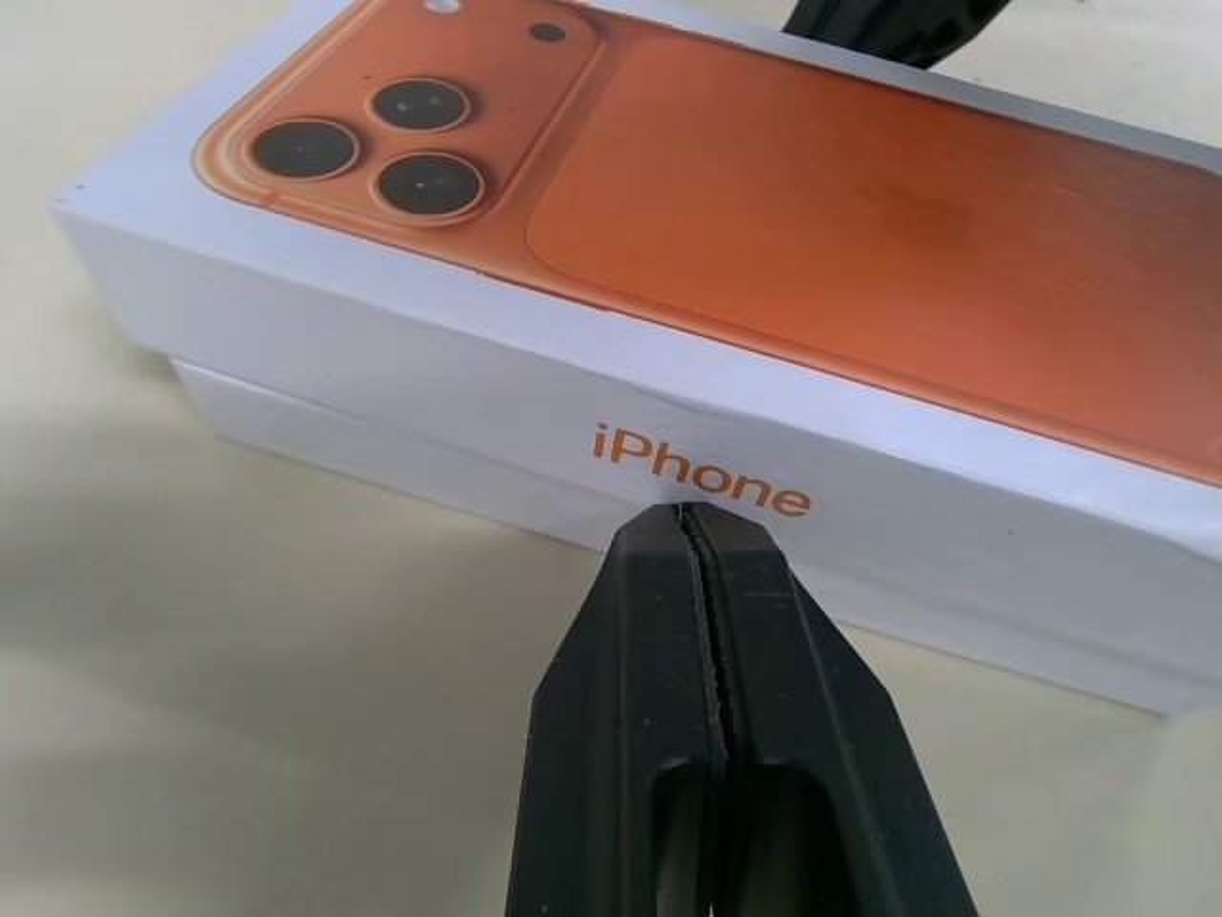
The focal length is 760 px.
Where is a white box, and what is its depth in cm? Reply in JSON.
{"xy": [1028, 553], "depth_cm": 8.9}
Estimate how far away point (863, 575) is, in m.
0.101
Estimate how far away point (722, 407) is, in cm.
8.3
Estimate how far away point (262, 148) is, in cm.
10.0
